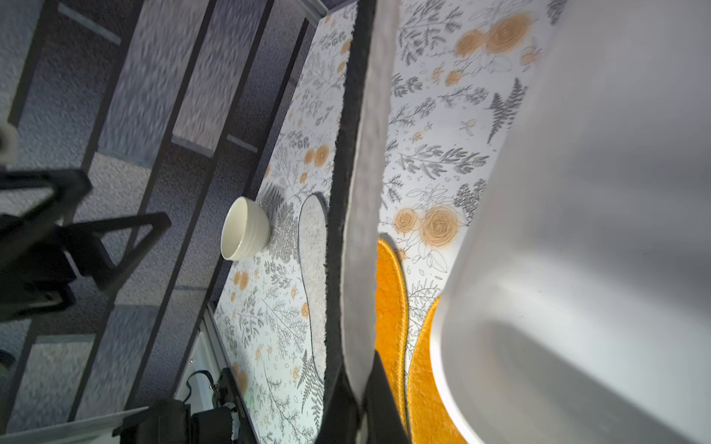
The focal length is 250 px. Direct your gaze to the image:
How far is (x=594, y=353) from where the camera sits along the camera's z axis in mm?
156

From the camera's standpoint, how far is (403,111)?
0.32 metres

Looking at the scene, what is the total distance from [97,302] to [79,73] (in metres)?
0.40

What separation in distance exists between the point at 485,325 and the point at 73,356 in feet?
2.53

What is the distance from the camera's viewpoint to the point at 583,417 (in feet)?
0.50

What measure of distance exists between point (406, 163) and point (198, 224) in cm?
52.0

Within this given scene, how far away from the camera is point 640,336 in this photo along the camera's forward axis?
5.71 inches

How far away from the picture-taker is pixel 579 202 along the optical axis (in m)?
0.18

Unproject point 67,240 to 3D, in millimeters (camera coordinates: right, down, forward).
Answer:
(-250, 13, 213)

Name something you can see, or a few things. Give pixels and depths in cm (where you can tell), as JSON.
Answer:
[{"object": "black insole", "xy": [343, 190]}, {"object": "box", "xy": [576, 269], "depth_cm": 17.0}, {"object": "bowl", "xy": [244, 228]}]

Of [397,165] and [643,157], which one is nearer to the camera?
[643,157]

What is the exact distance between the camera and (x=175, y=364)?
641mm

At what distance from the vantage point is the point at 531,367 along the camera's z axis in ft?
0.57

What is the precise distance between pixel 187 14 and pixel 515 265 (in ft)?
2.16

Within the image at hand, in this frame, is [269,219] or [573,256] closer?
[573,256]

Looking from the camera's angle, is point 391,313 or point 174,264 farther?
point 174,264

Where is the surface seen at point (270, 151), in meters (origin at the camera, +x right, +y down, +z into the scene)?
(-0.224, -0.173, 0.635)

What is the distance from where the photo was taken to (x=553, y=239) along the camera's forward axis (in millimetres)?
182
